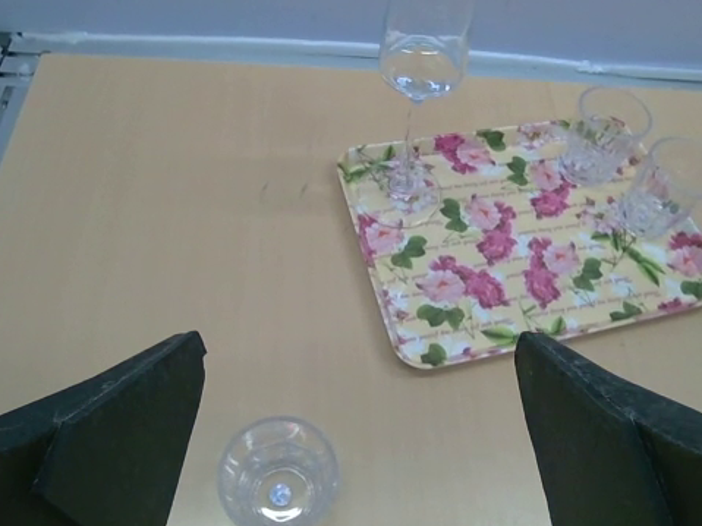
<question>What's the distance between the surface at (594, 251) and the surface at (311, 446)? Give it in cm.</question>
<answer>28.7</answer>
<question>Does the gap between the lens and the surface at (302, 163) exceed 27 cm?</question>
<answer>Yes.</answer>
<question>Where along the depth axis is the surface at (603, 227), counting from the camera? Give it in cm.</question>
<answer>49.4</answer>
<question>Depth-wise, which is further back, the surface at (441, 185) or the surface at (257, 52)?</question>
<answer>surface at (257, 52)</answer>
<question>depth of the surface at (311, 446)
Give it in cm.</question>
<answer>38.2</answer>
